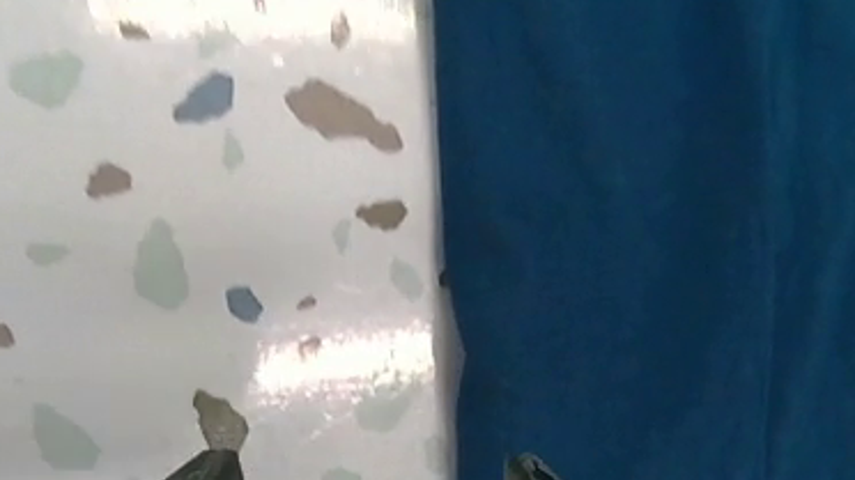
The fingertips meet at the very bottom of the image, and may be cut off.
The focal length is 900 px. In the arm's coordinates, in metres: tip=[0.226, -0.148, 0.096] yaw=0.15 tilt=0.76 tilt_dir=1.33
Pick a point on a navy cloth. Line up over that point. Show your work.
Navy cloth: pixel (729, 5)
Where the gripper would land: (268, 370)
Gap right in the image ≈ 0.129 m
Gap up in the image ≈ 0.096 m
Image right, in the arm's axes = (cos(yaw), sin(yaw)) = (cos(0.15), sin(0.15)) = (0.989, 0.149)
Image up, in the arm's axes = (-sin(yaw), cos(yaw)) = (-0.149, 0.989)
Move = gap right * image right + gap up * image up = 0.129 * (0.989, 0.149) + 0.096 * (-0.149, 0.989) = (0.113, 0.114) m
Target = tip + move = (0.226, -0.148) + (0.113, 0.114) = (0.339, -0.034) m
Distance to move = sqrt(0.113^2 + 0.114^2) = 0.161 m
Lined up already (within 0.02 m)? 0.161 >= 0.02, so no
